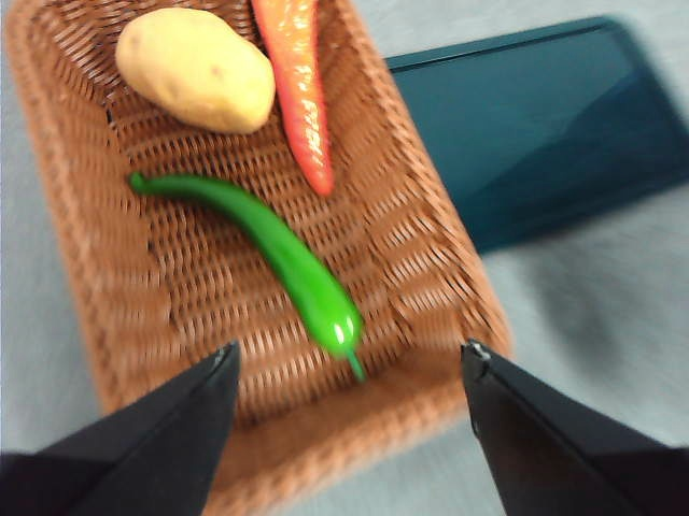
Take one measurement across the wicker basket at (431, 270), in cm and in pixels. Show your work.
Real span ≈ 20.2 cm
Opposite edges: (71, 290), (412, 126)
Apparent span = sqrt((412 - 71)^2 + (290 - 126)^2) = 378 px
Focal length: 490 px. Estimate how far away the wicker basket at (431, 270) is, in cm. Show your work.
Depth = focal length * real span / apparent span = 490 * 20.2 / 378 = 26.2 cm
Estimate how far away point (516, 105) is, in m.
0.39
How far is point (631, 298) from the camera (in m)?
0.35
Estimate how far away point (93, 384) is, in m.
0.27
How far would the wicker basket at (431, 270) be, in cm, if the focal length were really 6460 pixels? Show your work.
Depth = focal length * real span / apparent span = 6460 * 20.2 / 378 = 345.2 cm
